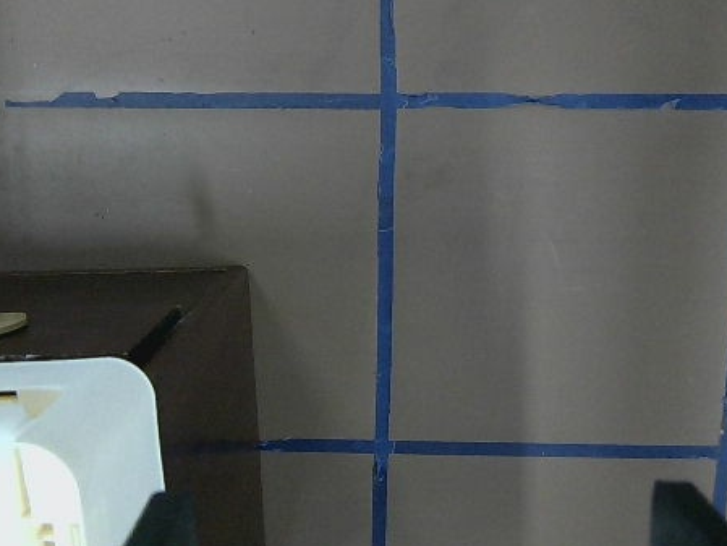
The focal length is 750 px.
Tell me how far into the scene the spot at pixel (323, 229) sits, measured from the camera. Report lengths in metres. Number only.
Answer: 0.498
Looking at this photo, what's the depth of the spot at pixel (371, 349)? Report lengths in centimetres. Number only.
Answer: 51.7
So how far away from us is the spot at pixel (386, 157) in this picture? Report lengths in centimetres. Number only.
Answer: 48.5
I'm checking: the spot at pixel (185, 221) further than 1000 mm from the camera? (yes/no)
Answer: No
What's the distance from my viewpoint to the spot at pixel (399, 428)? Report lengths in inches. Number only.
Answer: 20.9
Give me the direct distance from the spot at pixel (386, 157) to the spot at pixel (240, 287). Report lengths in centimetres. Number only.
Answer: 12.6
